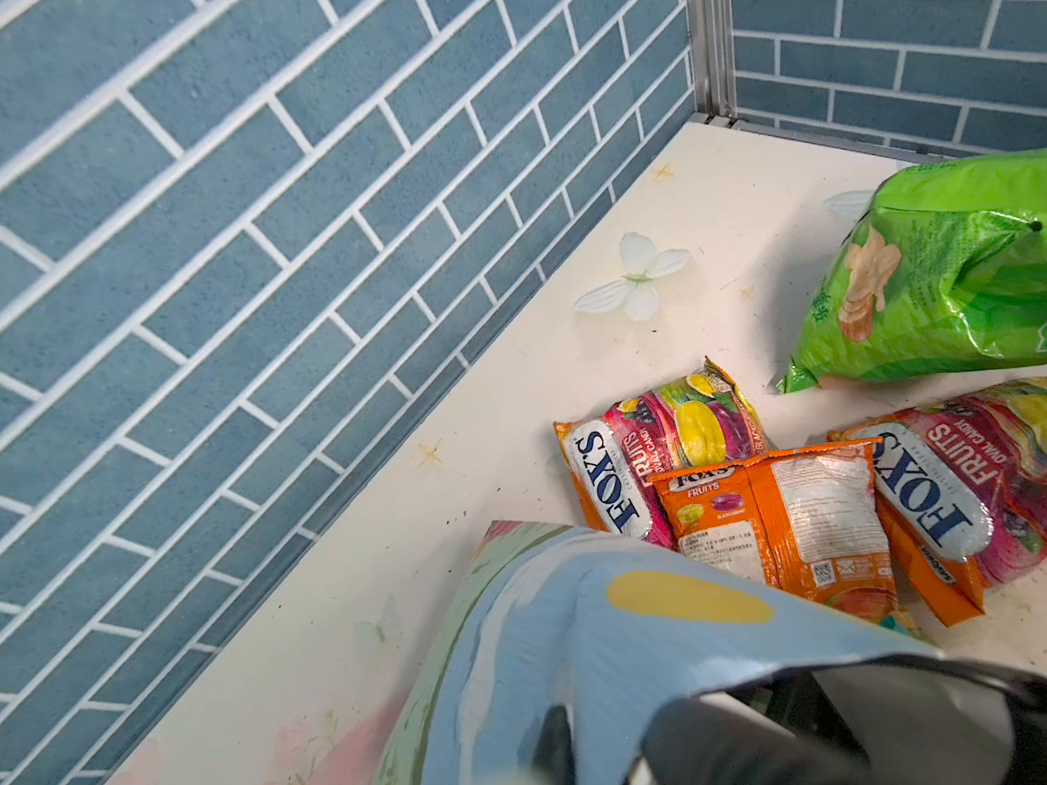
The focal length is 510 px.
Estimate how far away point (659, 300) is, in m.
0.48
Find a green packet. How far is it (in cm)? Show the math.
Location: (983, 267)
Edge pixels: (977, 156), (1003, 366)
Span in the image = √((1003 - 977)² + (366 - 156)²) = 212 px
Real span ≈ 11.6 cm
Depth = focal length × real span / span in the image = 510 × 11.6 / 212 = 27.9 cm
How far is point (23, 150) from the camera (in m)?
0.26
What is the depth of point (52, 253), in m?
0.28
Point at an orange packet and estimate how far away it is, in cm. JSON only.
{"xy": [770, 517], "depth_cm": 29.5}
